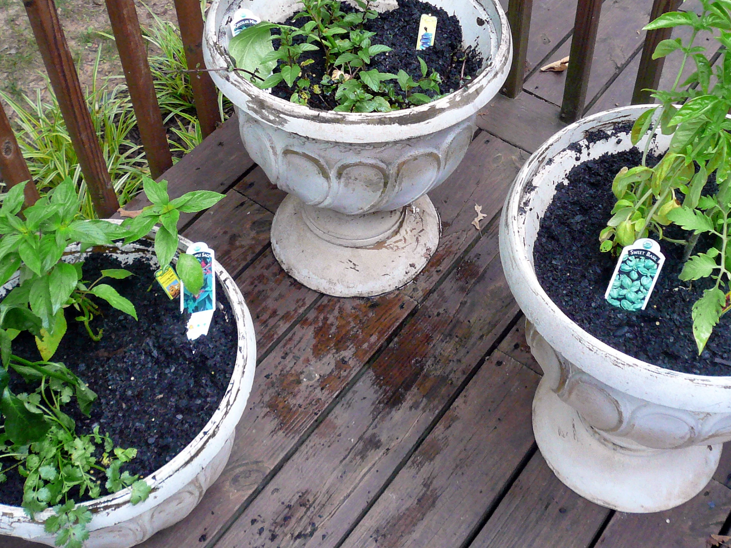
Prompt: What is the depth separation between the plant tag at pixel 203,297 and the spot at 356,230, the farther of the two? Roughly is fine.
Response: ~0.3 m

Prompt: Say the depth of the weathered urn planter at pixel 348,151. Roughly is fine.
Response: ~1.3 m

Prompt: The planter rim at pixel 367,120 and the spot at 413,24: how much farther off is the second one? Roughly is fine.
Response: ~0.2 m

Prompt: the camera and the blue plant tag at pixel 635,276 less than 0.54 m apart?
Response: no

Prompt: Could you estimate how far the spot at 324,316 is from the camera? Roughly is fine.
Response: ~1.5 m

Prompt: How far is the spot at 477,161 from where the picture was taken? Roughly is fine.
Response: ~1.7 m

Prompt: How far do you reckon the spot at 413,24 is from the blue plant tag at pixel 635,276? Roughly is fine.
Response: ~0.5 m

